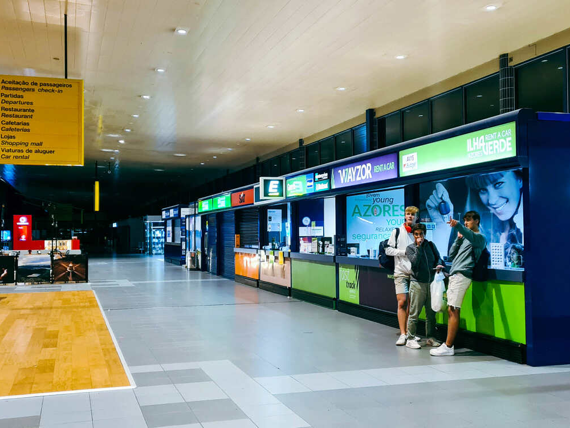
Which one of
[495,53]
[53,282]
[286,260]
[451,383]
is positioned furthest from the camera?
[53,282]

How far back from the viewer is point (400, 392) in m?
4.91

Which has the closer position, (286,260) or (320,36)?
(320,36)

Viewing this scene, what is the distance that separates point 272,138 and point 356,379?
10163mm

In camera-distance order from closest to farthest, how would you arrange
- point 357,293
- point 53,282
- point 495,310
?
point 495,310 < point 357,293 < point 53,282

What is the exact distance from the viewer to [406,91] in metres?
9.89

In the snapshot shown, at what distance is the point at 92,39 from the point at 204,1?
1.99 metres

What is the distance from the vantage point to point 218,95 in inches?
399

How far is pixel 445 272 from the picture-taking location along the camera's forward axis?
7.05 m

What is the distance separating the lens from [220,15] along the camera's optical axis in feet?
21.5

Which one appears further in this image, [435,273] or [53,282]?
[53,282]

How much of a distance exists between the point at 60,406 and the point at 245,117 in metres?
8.30

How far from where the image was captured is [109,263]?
28.9 meters

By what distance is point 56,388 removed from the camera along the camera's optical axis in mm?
5129

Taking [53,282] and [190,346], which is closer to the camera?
[190,346]

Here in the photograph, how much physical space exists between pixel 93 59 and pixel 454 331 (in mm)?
6142

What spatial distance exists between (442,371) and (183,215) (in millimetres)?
19530

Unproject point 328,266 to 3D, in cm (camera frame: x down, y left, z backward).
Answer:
(102, -85, -1091)

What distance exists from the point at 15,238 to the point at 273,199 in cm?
1398

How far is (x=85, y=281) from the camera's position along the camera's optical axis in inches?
657

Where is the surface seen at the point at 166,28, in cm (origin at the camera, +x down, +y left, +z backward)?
(-227, 145, -697)

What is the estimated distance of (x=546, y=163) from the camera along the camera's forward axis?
596cm

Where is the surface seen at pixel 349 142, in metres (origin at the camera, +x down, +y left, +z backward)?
(-1.64, -1.49, -12.84)
